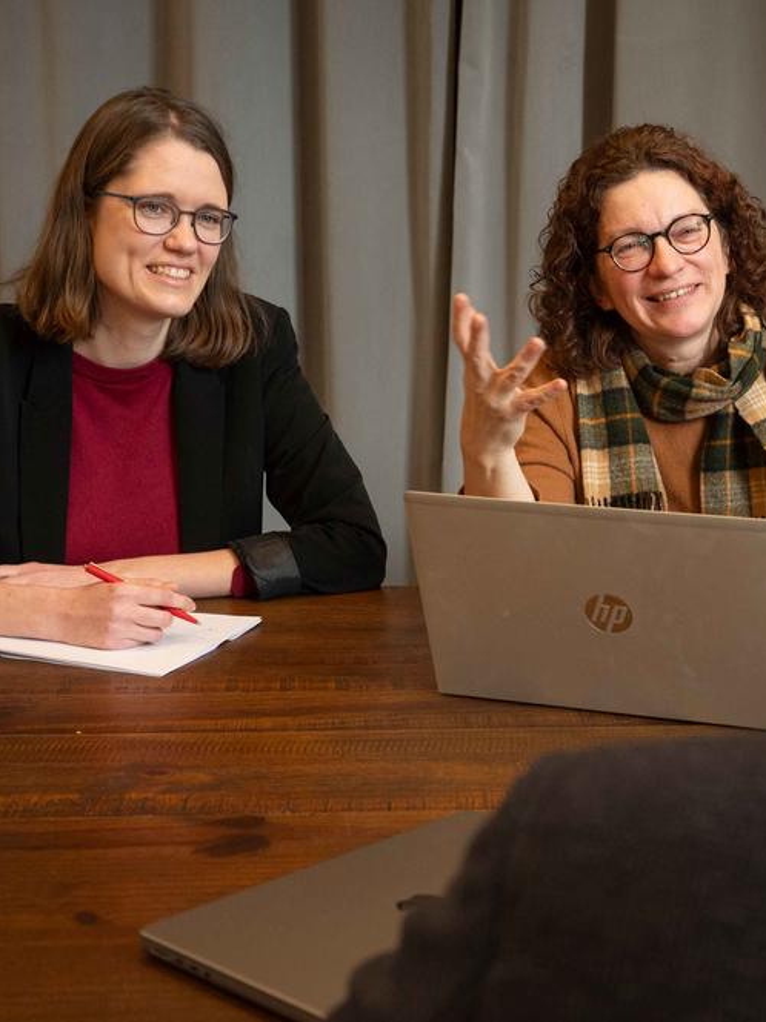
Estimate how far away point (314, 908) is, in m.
0.95
